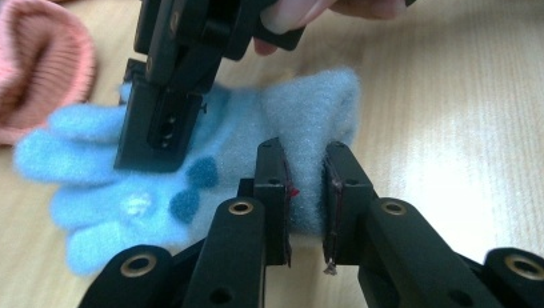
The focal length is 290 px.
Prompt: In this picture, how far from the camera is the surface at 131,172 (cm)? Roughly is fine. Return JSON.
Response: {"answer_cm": 12}

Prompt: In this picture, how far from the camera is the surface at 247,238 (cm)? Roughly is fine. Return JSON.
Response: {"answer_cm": 6}

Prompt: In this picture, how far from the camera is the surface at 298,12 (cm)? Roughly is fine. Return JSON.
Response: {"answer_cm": 9}

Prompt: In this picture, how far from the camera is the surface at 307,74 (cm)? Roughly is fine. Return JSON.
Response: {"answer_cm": 17}

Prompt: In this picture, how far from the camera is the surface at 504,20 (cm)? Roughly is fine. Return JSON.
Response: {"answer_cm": 16}

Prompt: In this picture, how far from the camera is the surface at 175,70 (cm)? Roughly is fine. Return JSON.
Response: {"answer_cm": 9}

